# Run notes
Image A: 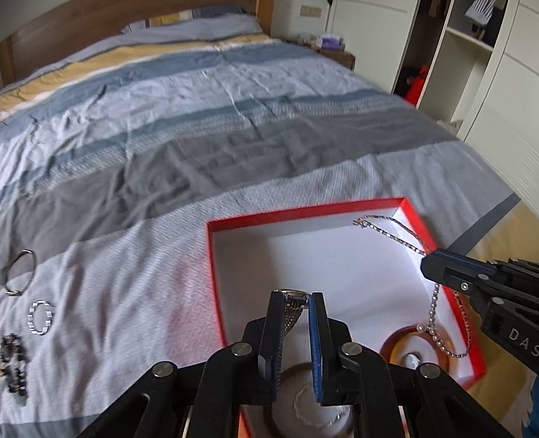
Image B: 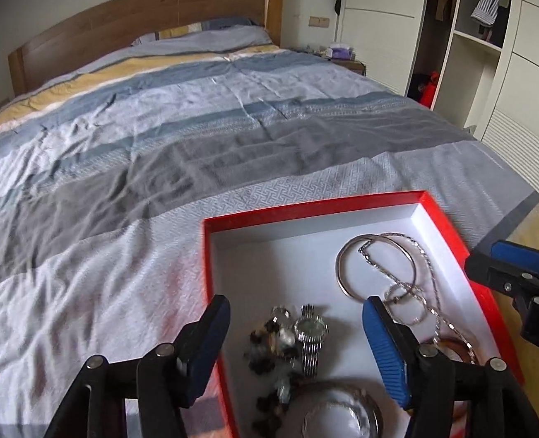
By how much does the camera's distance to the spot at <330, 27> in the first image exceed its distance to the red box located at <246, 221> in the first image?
50.8 inches.

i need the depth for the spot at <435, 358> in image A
About 6.8 inches from the camera.

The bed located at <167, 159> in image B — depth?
13.1 inches, roughly.

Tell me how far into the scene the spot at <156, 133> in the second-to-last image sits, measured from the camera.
I'd estimate 15.8 inches.

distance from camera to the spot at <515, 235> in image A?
I'd say 10.6 inches.

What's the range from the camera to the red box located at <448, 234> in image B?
Approximately 7.4 inches.

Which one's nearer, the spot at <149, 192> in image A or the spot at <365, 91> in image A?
I'd say the spot at <149, 192> in image A.

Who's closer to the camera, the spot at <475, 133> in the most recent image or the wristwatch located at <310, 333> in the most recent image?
Pretty sure it's the wristwatch located at <310, 333> in the most recent image.

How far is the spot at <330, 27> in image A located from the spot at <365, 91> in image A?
Approximately 57.9 inches.

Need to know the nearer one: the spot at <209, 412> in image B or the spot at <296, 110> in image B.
The spot at <209, 412> in image B is nearer.

